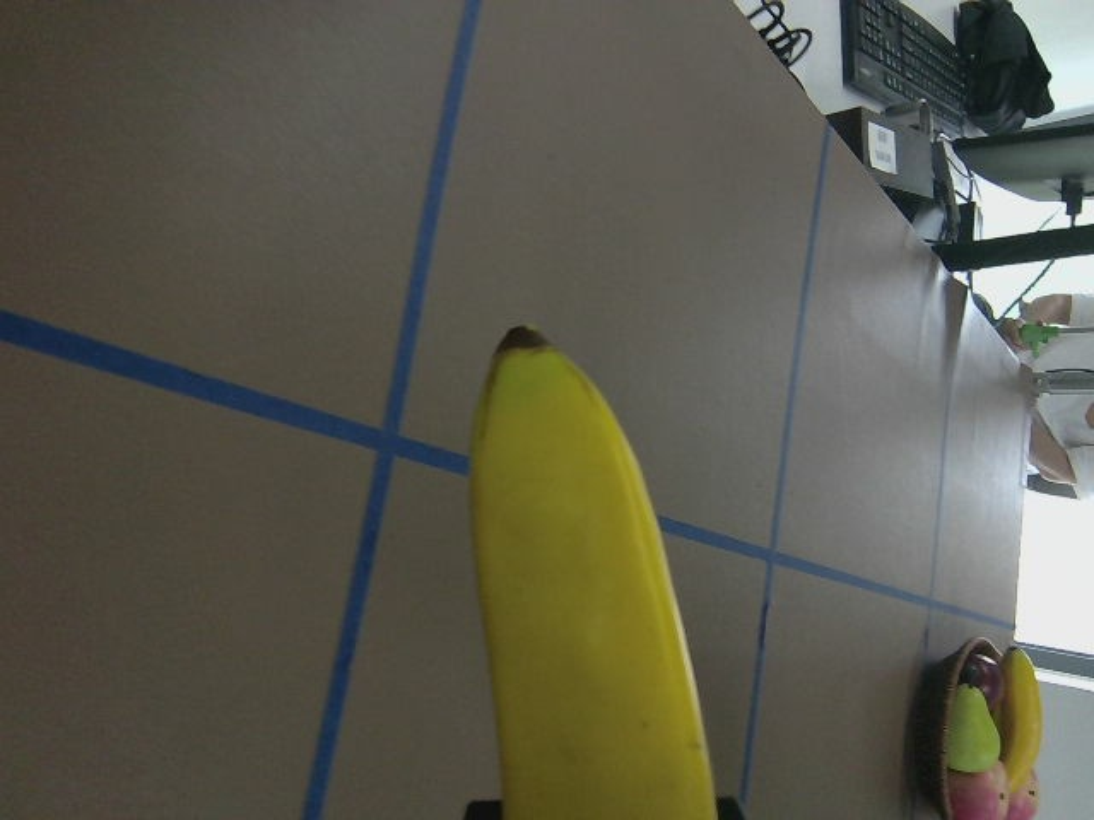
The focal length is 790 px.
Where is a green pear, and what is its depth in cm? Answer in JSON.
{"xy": [975, 735], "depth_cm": 85.8}
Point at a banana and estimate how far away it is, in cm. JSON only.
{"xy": [602, 742], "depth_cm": 11.9}
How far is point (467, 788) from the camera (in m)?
0.422
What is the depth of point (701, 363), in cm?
57.9
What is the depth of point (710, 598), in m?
0.593
